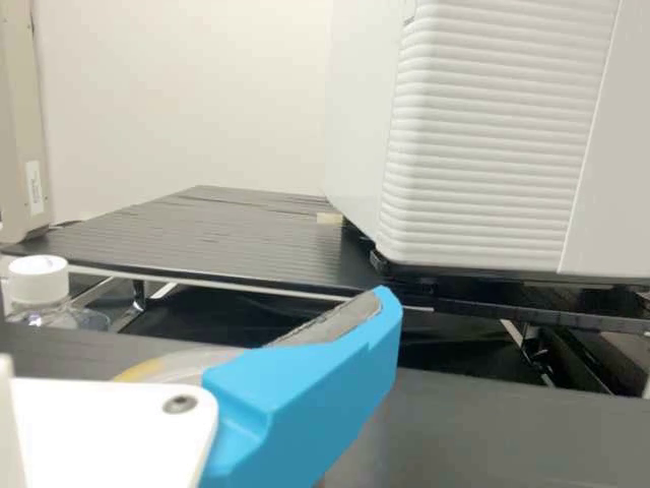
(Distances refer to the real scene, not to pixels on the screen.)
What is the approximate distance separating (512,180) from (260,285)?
0.701ft

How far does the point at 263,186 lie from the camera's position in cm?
104.7

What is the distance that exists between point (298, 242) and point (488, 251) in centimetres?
26.1

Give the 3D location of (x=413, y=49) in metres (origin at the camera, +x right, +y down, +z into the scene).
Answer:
(0.056, -0.122, 0.289)

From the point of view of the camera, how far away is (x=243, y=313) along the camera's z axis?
0.734m

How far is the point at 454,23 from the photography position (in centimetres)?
27.6

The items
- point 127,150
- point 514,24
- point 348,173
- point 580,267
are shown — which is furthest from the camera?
point 127,150

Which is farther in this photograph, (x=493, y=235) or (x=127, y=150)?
(x=127, y=150)

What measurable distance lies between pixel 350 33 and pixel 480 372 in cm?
46.3

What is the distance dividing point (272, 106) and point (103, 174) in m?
0.427

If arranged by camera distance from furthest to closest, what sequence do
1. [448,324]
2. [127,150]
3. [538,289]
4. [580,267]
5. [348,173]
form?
[127,150] > [448,324] > [348,173] > [538,289] > [580,267]

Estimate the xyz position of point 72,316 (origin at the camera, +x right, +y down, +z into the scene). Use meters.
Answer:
(-0.195, 0.057, 0.357)

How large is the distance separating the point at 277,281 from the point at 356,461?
224 mm

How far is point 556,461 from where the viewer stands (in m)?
0.188

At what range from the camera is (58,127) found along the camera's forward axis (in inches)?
41.04

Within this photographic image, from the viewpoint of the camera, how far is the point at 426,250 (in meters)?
0.314

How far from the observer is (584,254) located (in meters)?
0.324

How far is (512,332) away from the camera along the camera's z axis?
0.745 m

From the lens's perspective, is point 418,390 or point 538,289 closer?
point 418,390

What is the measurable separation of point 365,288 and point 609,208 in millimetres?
188

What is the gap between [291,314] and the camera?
2.458 feet

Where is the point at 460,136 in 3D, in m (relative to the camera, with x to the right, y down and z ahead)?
(0.087, -0.068, 0.294)

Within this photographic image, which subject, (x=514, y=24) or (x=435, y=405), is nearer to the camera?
(x=435, y=405)
